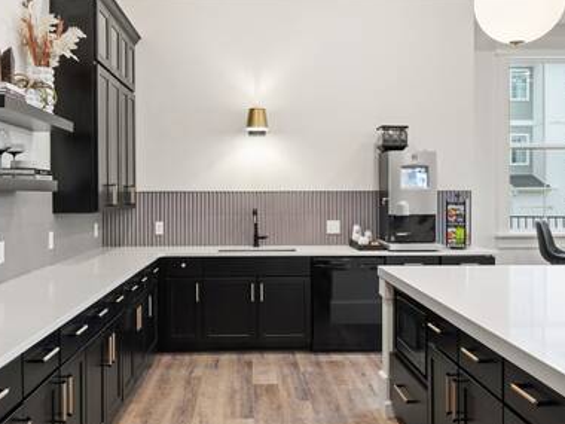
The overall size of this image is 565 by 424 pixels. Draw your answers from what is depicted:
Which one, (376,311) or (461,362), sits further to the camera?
(376,311)

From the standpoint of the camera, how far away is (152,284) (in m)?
4.56

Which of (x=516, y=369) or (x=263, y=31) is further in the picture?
(x=263, y=31)

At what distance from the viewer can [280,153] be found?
5.57 metres

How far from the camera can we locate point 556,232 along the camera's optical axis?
21.4ft

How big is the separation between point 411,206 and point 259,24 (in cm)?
215

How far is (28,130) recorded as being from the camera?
11.5 feet

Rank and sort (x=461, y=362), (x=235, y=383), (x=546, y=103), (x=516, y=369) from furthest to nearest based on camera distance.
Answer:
(x=546, y=103) → (x=235, y=383) → (x=461, y=362) → (x=516, y=369)

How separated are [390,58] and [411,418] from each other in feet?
11.4

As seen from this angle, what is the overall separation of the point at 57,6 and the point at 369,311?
130 inches

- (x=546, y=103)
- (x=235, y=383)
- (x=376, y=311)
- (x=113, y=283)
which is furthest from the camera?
(x=546, y=103)

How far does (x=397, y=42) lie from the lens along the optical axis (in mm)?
5579

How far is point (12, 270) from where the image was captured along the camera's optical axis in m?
3.27

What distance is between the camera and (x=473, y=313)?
2.26 metres

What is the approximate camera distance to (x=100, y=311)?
2947 millimetres

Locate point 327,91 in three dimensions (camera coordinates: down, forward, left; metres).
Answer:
(-1.12, 5.57, -0.42)

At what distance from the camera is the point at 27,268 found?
3.49 meters

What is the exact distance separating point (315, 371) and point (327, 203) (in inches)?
65.9

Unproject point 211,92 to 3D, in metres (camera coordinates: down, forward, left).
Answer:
(-1.10, 5.49, 0.66)

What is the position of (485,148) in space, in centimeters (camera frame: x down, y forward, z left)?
(-66, 629, -209)

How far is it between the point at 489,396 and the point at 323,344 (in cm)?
293

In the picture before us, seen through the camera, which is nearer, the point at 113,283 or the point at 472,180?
the point at 113,283

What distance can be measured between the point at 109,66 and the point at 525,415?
3563 millimetres
